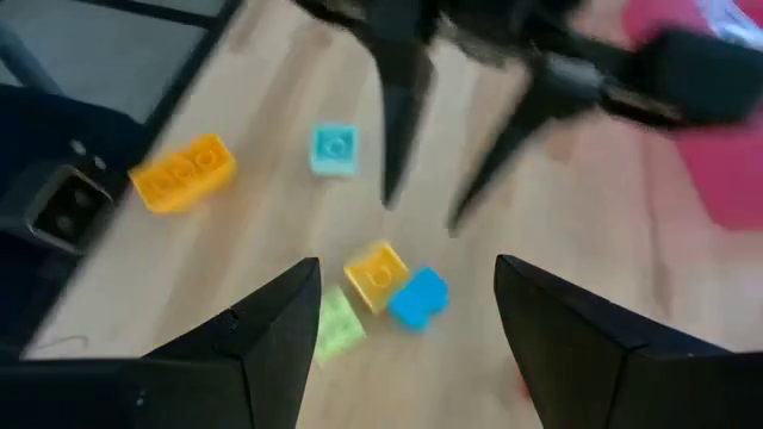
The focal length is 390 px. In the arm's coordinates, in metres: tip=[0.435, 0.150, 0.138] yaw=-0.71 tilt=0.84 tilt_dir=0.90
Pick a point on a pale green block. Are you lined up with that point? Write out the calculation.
Pale green block: pixel (340, 328)
Going straight down, the gripper lands at: (407, 354)
Offset right in the image ≈ -0.038 m
Offset up in the image ≈ 0.011 m
Image right, in the arm's axes = (cos(yaw), sin(yaw)) = (cos(-0.71), sin(-0.71)) = (0.758, -0.652)
Image up, in the arm's axes = (-sin(yaw), cos(yaw)) = (0.652, 0.758)
Move = offset right × image right + offset up × image up = -0.038 × (0.758, -0.652) + 0.011 × (0.652, 0.758) = (-0.022, 0.033) m
Target = tip + move = (0.435, 0.150) + (-0.022, 0.033) = (0.413, 0.183) m
Length of the move = √((-0.022)² + 0.033²) = 0.040 m
Lined up (within 0.02 m)? 0.040 ≥ 0.02, so no
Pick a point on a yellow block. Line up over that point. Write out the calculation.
Yellow block: pixel (179, 179)
Going straight down, the gripper lands at: (407, 354)
Offset right in the image ≈ -0.151 m
Offset up in the image ≈ 0.107 m
Image right, in the arm's axes = (cos(yaw), sin(yaw)) = (cos(-0.71), sin(-0.71)) = (0.758, -0.652)
Image up, in the arm's axes = (-sin(yaw), cos(yaw)) = (0.652, 0.758)
Move = offset right × image right + offset up × image up = -0.151 × (0.758, -0.652) + 0.107 × (0.652, 0.758) = (-0.045, 0.180) m
Target = tip + move = (0.435, 0.150) + (-0.045, 0.180) = (0.390, 0.330) m
Length of the move = √((-0.045)² + 0.180²) = 0.186 m
Lined up before moving (within 0.02 m)? 0.186 ≥ 0.02, so no
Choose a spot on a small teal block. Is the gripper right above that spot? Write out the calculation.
Small teal block: pixel (335, 137)
Going straight down, the gripper lands at: (407, 354)
Offset right in the image ≈ -0.047 m
Offset up in the image ≈ 0.144 m
Image right, in the arm's axes = (cos(yaw), sin(yaw)) = (cos(-0.71), sin(-0.71)) = (0.758, -0.652)
Image up, in the arm's axes = (-sin(yaw), cos(yaw)) = (0.652, 0.758)
Move = offset right × image right + offset up × image up = -0.047 × (0.758, -0.652) + 0.144 × (0.652, 0.758) = (0.058, 0.140) m
Target = tip + move = (0.435, 0.150) + (0.058, 0.140) = (0.493, 0.290) m
Length of the move = √(0.058² + 0.140²) = 0.152 m
Lined up (within 0.02 m)? 0.152 ≥ 0.02, so no
